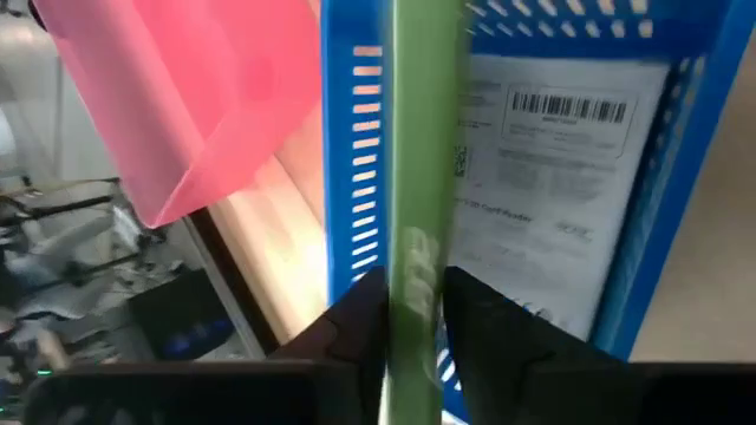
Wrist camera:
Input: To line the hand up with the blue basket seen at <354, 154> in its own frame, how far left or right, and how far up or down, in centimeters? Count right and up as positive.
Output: [-2.1, 2.7]
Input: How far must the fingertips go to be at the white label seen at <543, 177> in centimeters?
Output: 7.2
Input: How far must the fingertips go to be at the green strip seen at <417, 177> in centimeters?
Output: 4.4
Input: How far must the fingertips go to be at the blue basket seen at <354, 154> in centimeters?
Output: 6.3
